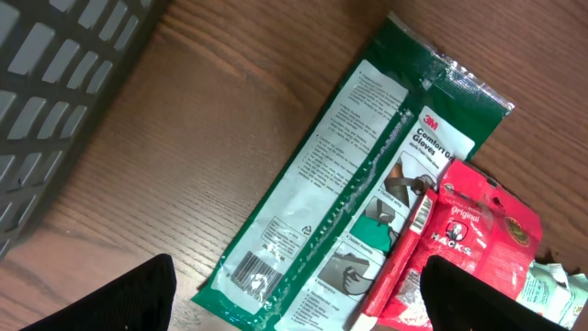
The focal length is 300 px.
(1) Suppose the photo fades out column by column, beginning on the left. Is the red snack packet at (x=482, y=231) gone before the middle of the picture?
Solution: No
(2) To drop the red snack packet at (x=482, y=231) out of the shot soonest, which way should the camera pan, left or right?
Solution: Left
